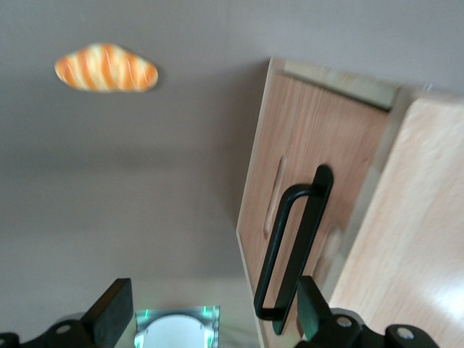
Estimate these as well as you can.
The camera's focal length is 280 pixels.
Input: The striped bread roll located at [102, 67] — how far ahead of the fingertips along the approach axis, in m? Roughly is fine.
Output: Roughly 0.26 metres.
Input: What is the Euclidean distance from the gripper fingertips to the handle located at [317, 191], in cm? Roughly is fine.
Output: Roughly 13 centimetres.
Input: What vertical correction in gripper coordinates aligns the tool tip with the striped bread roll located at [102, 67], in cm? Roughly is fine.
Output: Up by 17 centimetres.
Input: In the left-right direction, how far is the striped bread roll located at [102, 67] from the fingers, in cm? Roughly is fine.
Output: Left by 17 centimetres.
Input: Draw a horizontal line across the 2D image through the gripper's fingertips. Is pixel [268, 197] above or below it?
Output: Above.
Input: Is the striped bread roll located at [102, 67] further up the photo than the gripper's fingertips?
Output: Yes.
